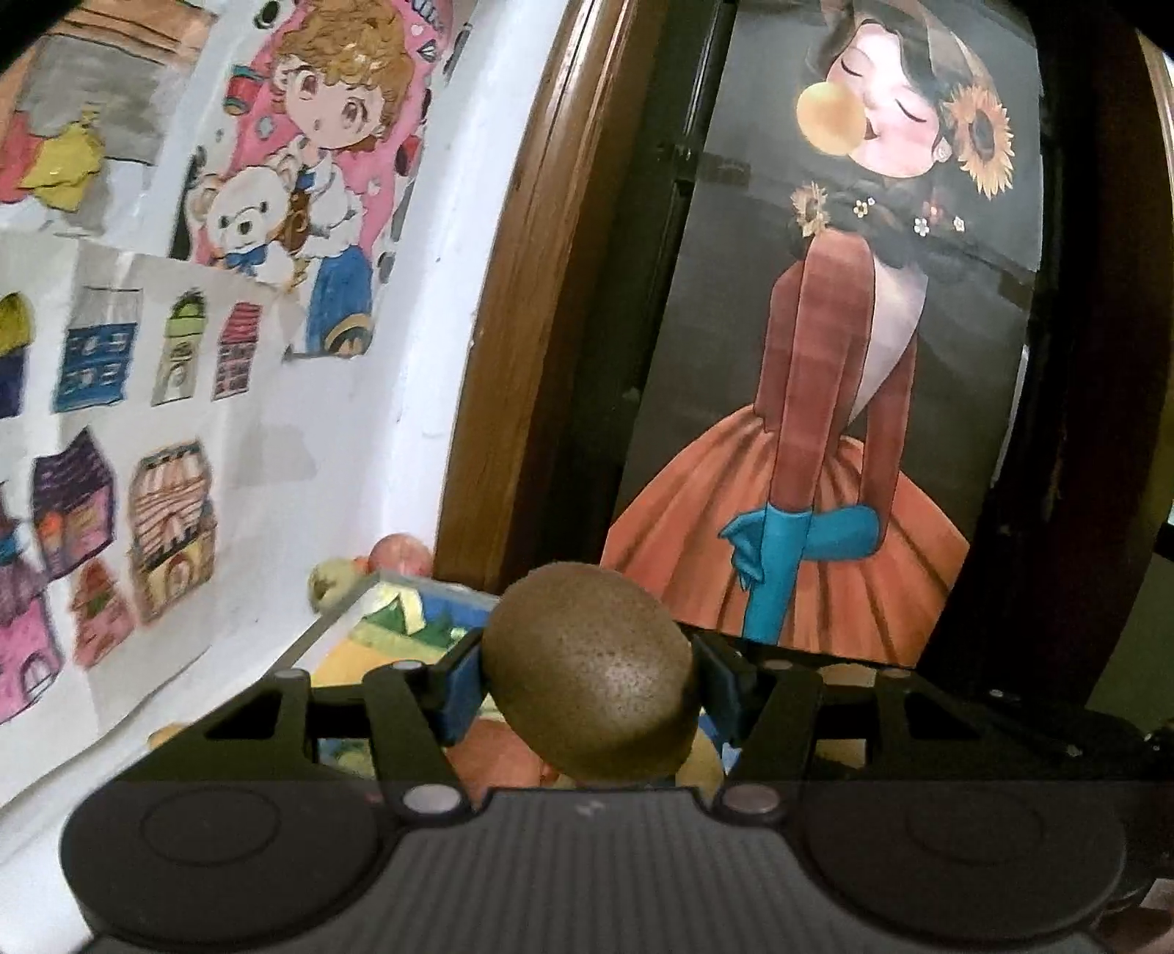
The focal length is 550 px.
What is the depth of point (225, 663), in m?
0.331
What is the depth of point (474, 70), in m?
0.419
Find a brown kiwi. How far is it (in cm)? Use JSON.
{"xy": [588, 667], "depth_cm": 11.9}
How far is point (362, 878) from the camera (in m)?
0.043
